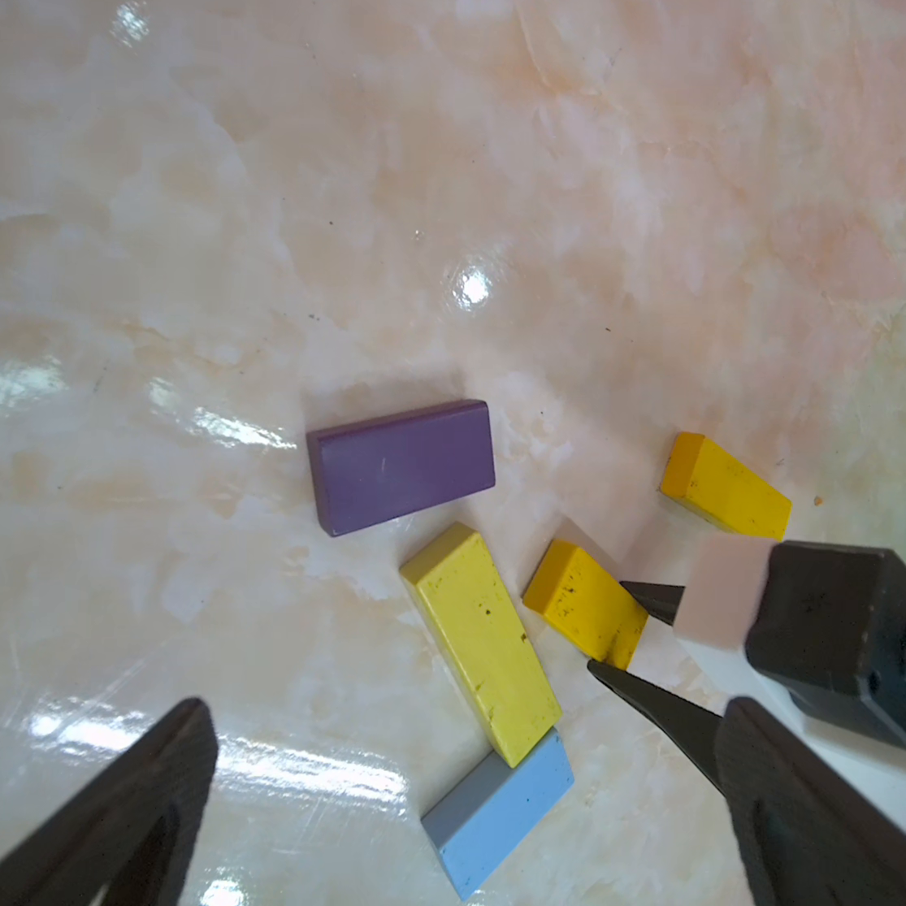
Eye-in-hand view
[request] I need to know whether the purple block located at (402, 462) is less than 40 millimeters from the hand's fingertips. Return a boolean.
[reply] False
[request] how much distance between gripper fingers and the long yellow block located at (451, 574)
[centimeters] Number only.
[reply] 9.3
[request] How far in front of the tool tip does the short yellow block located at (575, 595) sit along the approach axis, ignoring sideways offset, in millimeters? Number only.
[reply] 104
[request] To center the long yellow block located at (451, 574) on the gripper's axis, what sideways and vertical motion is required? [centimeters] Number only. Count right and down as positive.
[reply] -0.8, 4.3
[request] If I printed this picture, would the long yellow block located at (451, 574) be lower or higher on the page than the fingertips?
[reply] Higher
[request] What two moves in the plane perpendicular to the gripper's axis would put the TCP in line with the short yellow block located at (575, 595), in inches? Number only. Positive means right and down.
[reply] 1.6, 2.9
